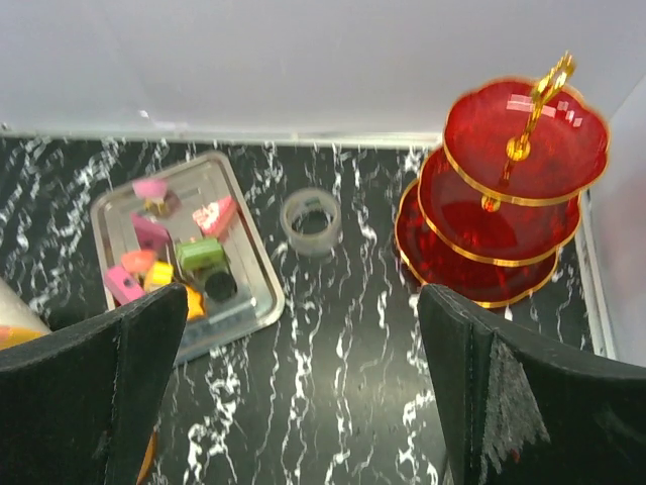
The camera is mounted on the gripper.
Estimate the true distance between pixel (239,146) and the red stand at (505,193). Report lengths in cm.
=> 51.2
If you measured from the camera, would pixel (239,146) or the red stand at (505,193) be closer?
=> red stand at (505,193)
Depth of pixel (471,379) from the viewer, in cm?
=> 10.0
